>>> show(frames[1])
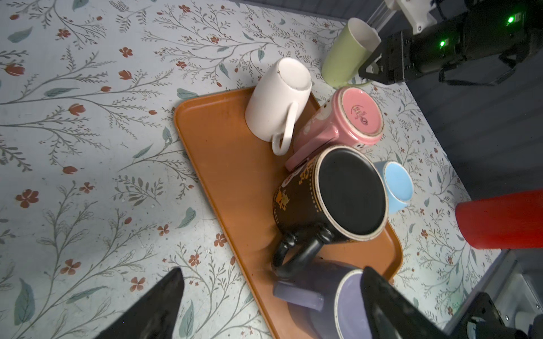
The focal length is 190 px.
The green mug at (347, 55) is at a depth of fifteen inches.
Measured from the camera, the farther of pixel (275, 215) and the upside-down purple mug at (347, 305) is pixel (275, 215).
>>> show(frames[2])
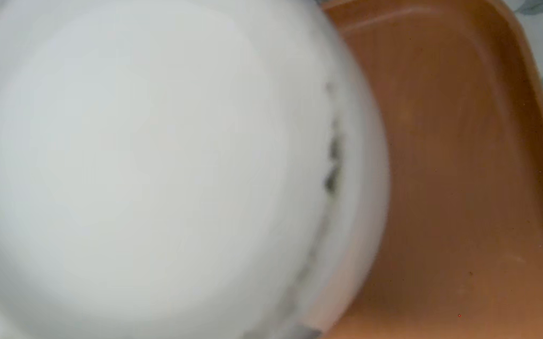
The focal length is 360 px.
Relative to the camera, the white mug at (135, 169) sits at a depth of two inches.
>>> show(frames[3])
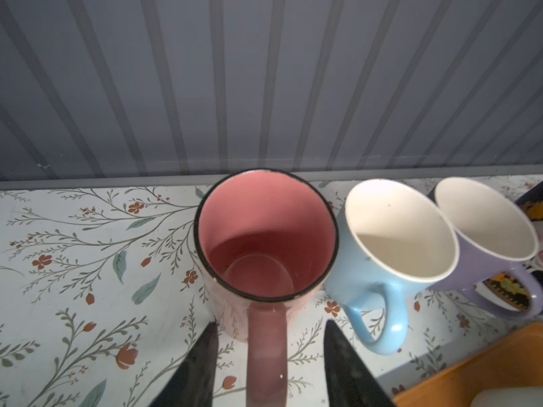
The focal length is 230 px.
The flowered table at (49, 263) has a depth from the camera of nine inches.
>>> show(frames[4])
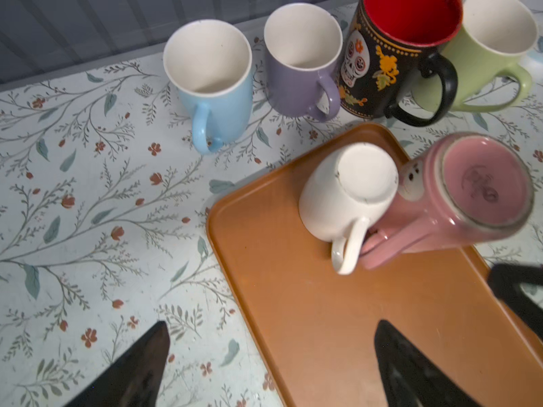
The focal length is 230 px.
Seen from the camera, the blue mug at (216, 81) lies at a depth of eleven inches.
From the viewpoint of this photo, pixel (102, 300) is ten inches away.
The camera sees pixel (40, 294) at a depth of ten inches.
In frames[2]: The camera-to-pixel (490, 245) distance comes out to five inches.
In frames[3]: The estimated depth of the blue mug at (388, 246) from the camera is eight inches.
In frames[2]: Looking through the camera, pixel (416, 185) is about five inches away.
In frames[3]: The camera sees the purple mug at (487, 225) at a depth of nine inches.
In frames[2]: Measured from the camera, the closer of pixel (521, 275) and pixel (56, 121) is pixel (56, 121).
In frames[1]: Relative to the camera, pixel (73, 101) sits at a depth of nine inches.
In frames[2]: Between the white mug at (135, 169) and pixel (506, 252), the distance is five inches.
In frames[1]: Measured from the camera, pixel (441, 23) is ten inches away.
